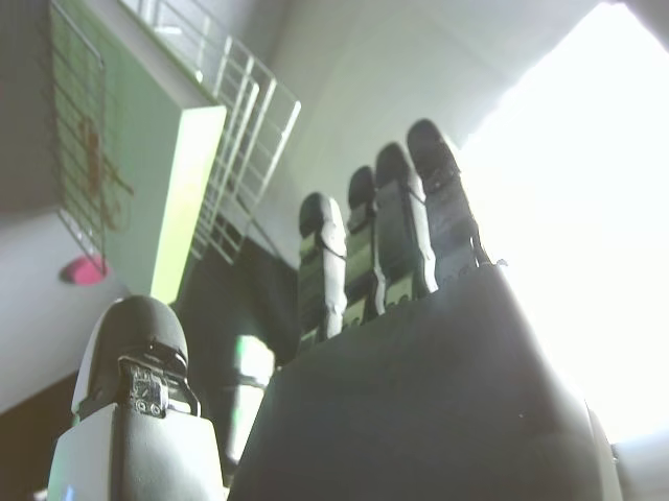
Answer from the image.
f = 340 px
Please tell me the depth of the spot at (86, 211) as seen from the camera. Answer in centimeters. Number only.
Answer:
32.0
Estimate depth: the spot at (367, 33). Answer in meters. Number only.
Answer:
0.390
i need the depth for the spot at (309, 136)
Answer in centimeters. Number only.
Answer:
47.8
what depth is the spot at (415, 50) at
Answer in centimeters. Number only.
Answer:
38.2
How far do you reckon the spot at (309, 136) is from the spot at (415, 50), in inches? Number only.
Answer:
6.9
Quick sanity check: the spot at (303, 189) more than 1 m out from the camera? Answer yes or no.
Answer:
no
